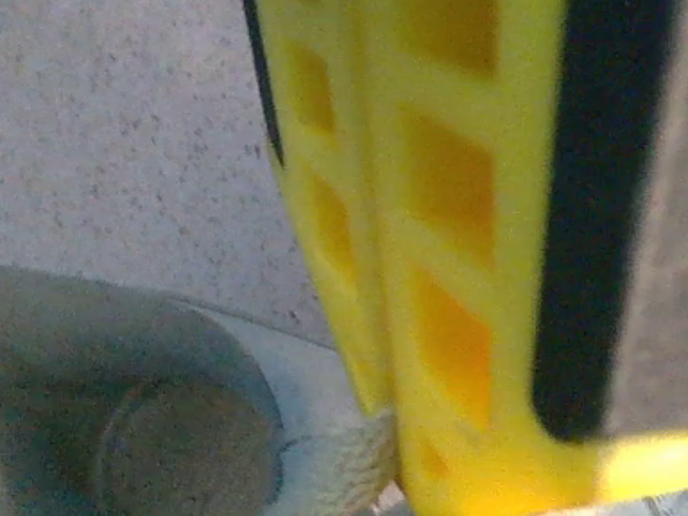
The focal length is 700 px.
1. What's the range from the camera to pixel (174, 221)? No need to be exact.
29 centimetres.
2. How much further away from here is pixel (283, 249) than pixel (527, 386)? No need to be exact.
22 centimetres.
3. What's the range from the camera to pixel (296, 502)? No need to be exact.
10 centimetres.
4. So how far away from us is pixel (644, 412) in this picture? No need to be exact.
3 centimetres.
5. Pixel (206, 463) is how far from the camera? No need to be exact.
20 centimetres.
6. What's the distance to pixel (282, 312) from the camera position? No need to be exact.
25 centimetres.
